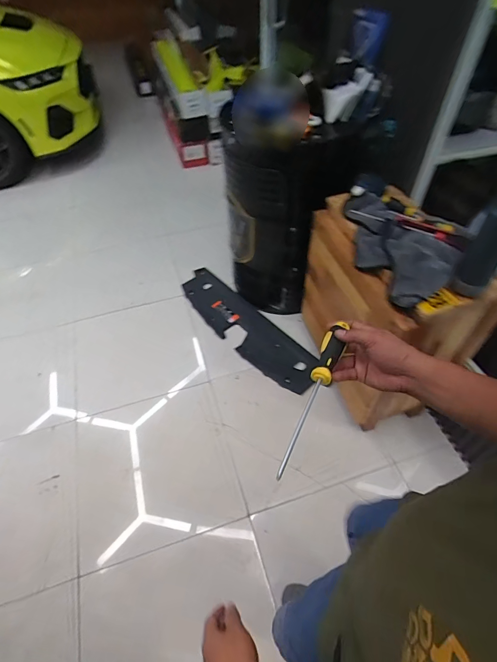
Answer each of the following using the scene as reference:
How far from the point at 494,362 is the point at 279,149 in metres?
1.108

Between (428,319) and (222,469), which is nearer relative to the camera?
(428,319)

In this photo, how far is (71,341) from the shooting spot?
198.9 centimetres

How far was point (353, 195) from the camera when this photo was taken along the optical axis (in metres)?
1.223

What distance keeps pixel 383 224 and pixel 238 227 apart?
2.339 ft

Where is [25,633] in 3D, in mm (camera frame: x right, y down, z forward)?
(-709, 962, 1142)

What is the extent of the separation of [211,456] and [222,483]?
11.4 centimetres

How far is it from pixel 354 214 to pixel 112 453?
1.360 metres

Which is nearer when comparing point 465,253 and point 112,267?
point 465,253

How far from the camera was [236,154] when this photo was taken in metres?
1.352

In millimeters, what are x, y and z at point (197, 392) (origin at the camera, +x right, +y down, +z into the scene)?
(-230, 279, 1634)

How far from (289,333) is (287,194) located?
0.719 metres

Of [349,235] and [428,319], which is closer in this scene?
[428,319]

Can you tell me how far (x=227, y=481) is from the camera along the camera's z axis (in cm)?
143.7

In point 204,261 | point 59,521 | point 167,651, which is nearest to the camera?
point 167,651

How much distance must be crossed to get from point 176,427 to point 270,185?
3.440 ft

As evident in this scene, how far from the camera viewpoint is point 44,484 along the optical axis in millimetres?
1418

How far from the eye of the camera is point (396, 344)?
484 millimetres

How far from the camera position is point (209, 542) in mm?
1290

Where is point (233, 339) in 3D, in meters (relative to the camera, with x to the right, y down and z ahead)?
(-0.078, 0.042, 1.840)

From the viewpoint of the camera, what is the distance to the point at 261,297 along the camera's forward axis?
6.304 ft

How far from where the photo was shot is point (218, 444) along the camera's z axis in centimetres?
151.2

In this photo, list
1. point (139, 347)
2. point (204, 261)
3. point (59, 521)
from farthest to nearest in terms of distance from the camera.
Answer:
1. point (204, 261)
2. point (139, 347)
3. point (59, 521)
